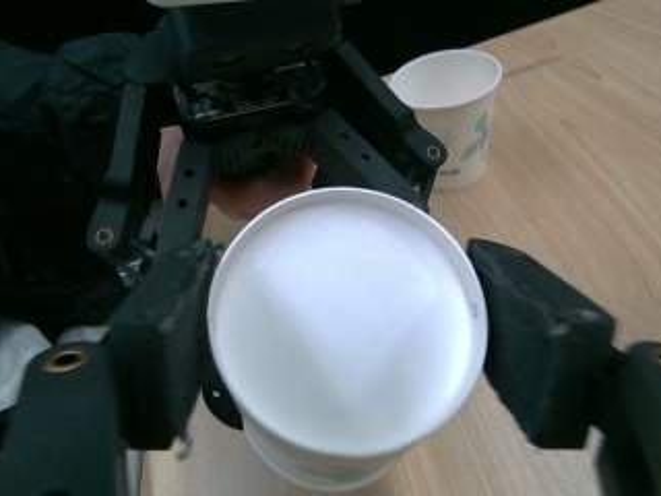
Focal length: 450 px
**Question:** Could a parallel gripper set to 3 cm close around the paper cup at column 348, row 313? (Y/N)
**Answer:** N

